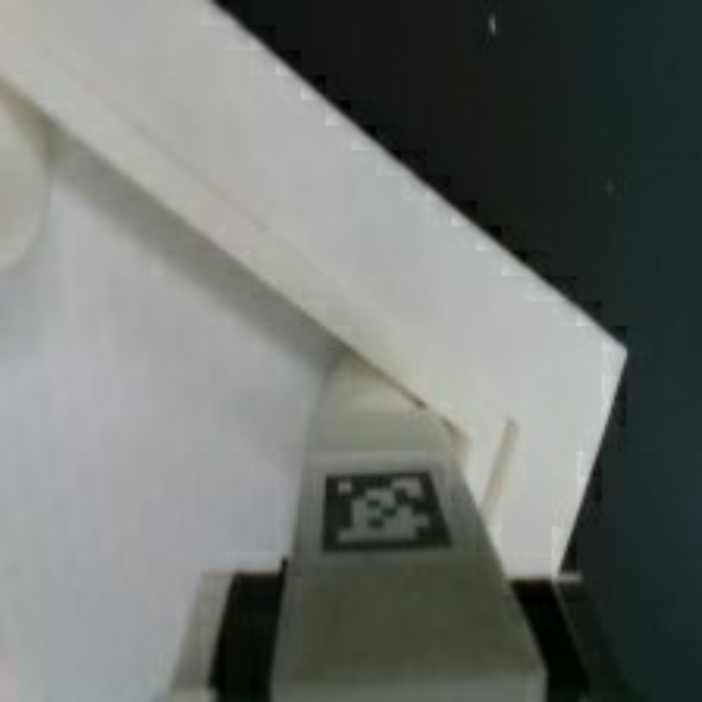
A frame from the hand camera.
**What's the distance to the spot at pixel [199, 490] from the camera position? [mm]**
around 152 mm

**depth of the spot at pixel [502, 333]
[mm]**
around 120 mm

**does the camera sit more than 70 mm from the spot at pixel [568, 36]
(Y/N)**
Y

**For this image, determine the depth of the spot at pixel [672, 305]. [mm]**
around 149 mm

**Camera-to-spot at pixel [543, 571] range? [mm]**
around 130 mm

**Estimate the camera's range to the spot at pixel [681, 383]. [mm]**
around 153 mm

**From this vantage point, how far off is the spot at pixel [92, 242]? [mm]**
around 140 mm

